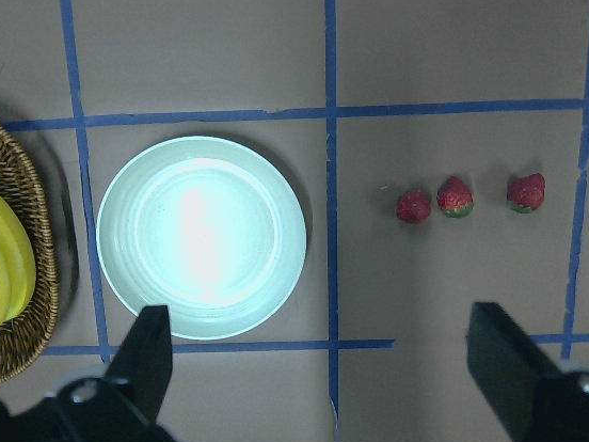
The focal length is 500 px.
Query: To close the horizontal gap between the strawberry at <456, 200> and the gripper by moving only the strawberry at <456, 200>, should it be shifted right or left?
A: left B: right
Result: A
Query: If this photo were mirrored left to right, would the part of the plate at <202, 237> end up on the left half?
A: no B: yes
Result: A
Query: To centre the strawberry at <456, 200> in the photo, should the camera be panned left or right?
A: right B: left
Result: A
